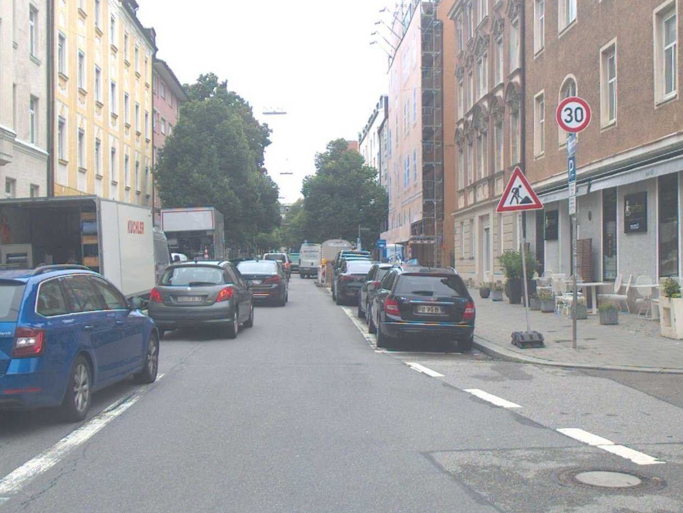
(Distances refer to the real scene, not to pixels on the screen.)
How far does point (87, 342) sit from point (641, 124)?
53.9 feet

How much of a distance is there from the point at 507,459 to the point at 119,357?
4828 millimetres

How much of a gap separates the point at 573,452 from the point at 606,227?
17990 millimetres

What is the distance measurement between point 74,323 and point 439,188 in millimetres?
46831

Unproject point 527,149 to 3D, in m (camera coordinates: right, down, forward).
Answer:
(6.82, -3.71, 32.32)

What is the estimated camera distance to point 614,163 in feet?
75.5

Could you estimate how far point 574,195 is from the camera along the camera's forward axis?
25.9 metres

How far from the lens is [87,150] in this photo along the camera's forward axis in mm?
46226

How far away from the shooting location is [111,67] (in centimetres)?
5196

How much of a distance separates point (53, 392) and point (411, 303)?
840cm

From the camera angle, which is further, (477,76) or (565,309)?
(477,76)

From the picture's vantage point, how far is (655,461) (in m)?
6.63

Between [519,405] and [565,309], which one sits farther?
[565,309]

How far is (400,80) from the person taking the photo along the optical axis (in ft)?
202

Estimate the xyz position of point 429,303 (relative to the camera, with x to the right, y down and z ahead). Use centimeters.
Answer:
(152, 78, 1537)

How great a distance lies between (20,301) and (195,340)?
30.8 feet

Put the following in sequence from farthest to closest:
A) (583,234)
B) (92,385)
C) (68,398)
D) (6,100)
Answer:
(6,100), (583,234), (92,385), (68,398)

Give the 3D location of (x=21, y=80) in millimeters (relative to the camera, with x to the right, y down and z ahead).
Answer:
(-12738, -6697, 35675)

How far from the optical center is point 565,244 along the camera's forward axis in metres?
28.1

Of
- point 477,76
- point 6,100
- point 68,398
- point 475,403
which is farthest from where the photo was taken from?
point 477,76

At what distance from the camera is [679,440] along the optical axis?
743 centimetres

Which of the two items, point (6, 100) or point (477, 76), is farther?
point (477, 76)

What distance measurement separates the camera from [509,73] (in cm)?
3522
